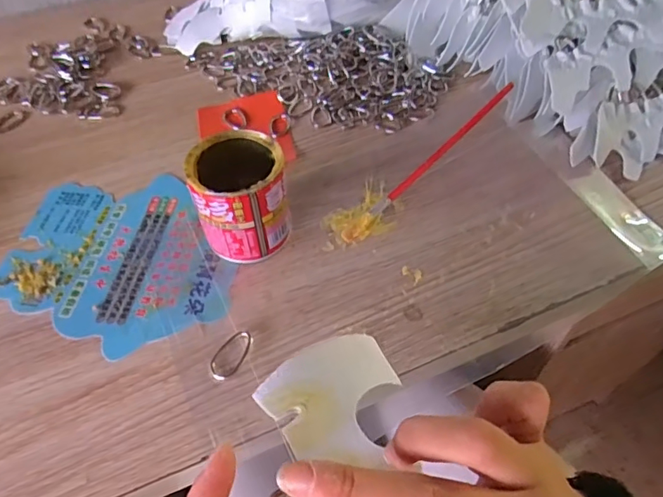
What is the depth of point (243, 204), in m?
0.324
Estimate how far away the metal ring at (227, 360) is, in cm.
31.6
